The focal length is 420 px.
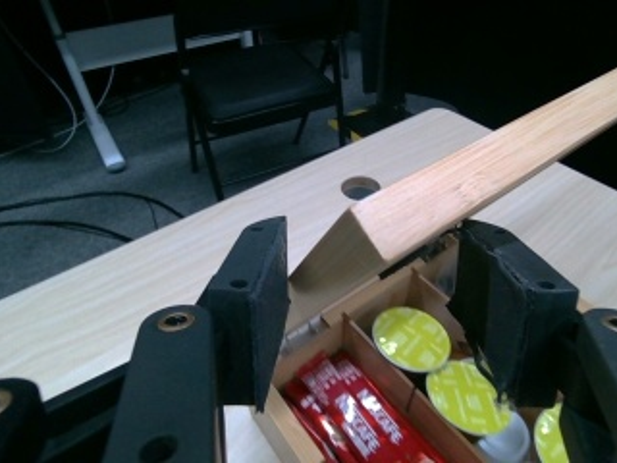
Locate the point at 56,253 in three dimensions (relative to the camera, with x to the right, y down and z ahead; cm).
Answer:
(-77.0, 6.8, 133.9)

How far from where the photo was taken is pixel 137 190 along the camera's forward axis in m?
1.561

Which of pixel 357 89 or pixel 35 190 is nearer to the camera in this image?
pixel 35 190

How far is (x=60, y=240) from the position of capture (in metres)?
1.385

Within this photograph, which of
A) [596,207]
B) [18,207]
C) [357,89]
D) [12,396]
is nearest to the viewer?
[12,396]

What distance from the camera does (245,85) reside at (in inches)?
47.75

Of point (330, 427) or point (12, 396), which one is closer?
point (12, 396)

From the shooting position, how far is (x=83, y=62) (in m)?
1.721

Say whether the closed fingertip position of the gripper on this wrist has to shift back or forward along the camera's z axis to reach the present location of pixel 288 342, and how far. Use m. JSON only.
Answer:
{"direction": "forward", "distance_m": 0.170}

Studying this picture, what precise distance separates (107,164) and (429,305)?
1.594m

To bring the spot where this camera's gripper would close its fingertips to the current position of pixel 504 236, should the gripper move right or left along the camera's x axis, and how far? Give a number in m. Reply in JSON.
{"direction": "right", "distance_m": 0.025}

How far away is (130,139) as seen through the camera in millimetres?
1812

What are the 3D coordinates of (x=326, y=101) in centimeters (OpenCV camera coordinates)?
(5.5, -37.9, 121.6)

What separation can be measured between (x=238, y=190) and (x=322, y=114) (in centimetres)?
63.5

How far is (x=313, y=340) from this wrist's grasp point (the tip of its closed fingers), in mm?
188

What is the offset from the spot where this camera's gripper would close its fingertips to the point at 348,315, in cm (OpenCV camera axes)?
(1.0, 5.2, 18.2)

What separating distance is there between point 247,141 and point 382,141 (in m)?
1.274

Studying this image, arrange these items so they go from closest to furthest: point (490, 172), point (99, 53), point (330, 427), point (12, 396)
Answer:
1. point (12, 396)
2. point (490, 172)
3. point (330, 427)
4. point (99, 53)

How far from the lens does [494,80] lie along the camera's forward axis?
1.170m

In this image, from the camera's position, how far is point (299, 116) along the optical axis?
121.6cm

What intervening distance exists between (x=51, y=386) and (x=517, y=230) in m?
0.469

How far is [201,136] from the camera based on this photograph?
3.805 ft

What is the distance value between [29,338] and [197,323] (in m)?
0.393

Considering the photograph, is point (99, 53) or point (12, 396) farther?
point (99, 53)

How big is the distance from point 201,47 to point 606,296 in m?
1.883

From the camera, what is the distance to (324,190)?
52.0 cm

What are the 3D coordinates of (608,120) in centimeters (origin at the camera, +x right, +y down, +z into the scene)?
(9.4, -3.5, 12.4)
